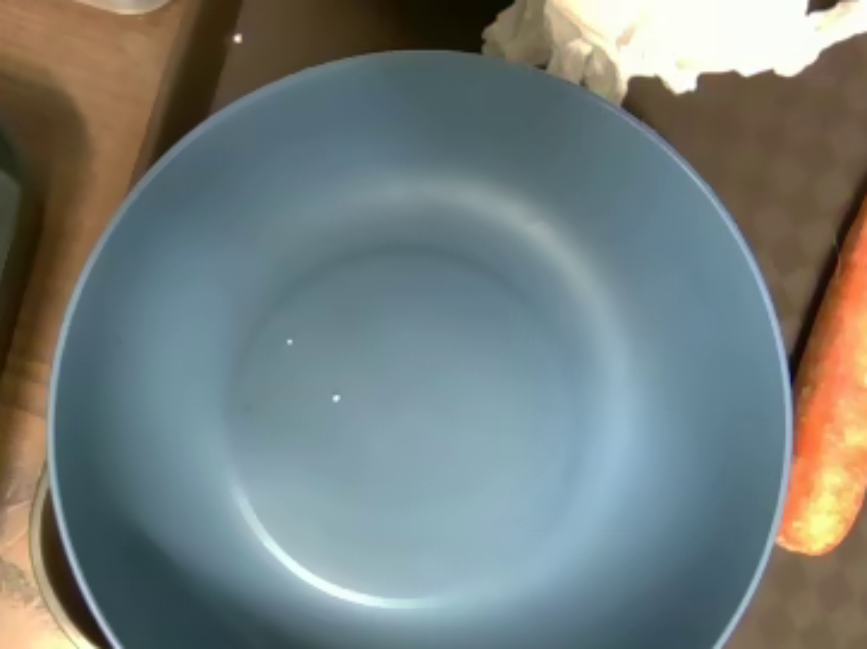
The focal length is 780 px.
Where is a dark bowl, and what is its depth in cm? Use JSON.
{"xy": [420, 391], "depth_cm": 25.2}
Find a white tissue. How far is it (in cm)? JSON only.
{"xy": [602, 44], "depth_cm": 23.4}
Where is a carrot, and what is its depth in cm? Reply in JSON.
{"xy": [846, 362], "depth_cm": 24.4}
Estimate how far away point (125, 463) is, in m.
0.222
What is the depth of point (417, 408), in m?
0.252
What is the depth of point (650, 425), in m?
0.245
